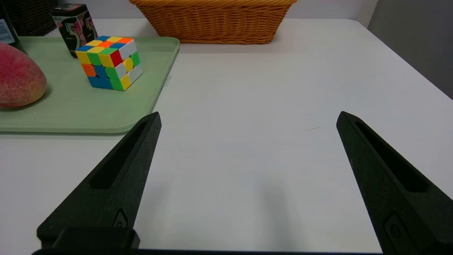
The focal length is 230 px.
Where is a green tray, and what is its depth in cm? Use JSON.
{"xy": [78, 108], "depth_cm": 29.1}
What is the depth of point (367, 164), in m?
0.089
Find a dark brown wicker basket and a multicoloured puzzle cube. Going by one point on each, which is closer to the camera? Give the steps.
Dark brown wicker basket: at (29, 11), depth ≈ 45.0 cm
Multicoloured puzzle cube: at (107, 56), depth ≈ 28.6 cm
Compare the depths: 28.6 < 45.0
Answer: multicoloured puzzle cube
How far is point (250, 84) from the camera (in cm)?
33.5
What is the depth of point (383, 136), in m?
0.257
